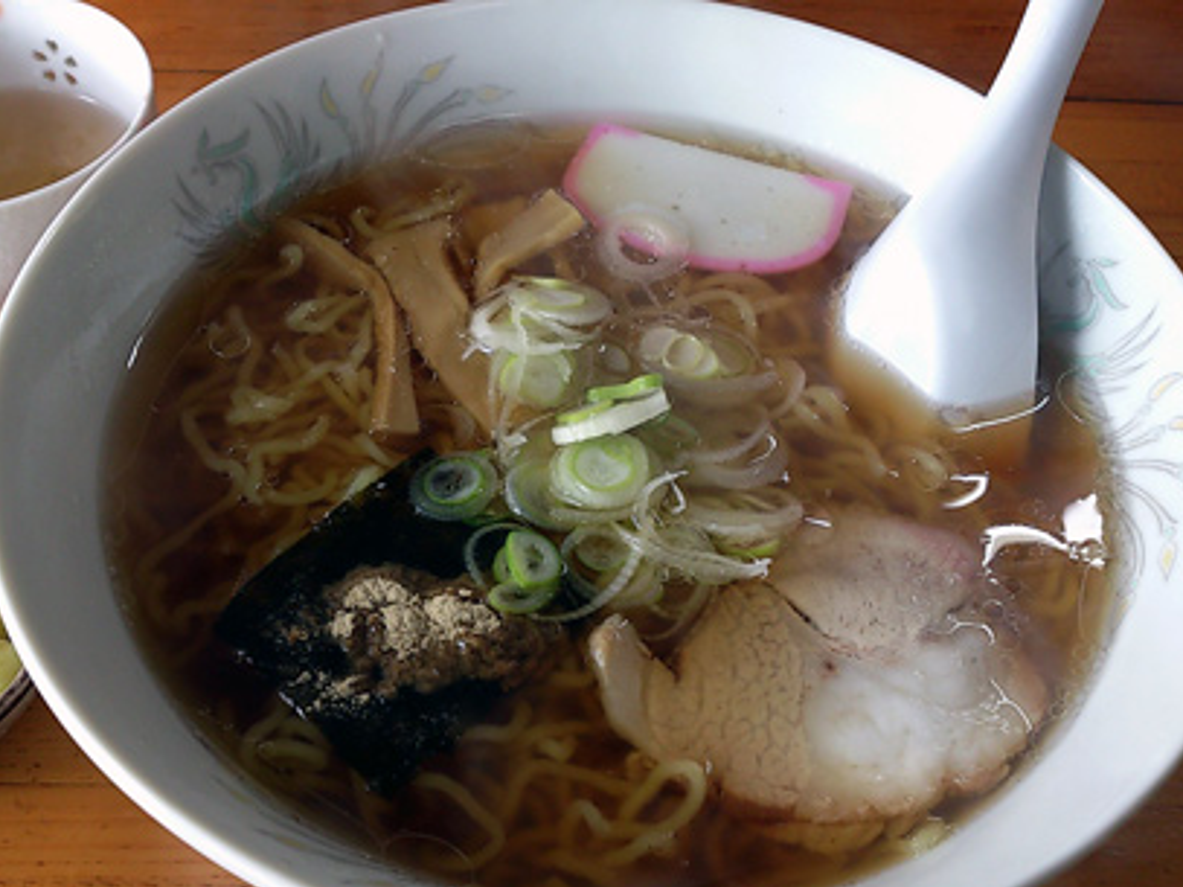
From the viewpoint of this photo, the nori seaweed sheet is 26 centimetres away.
From the lens, the chashu pork slice is about 27 centimetres away.
The camera is separated from the sliced green onion at (608,417) by 28 centimetres.
In camera coordinates, the surface at (1001,152) has a depth of 29 centimetres.
By my estimate, the surface at (696,670) is 27 centimetres from the camera.
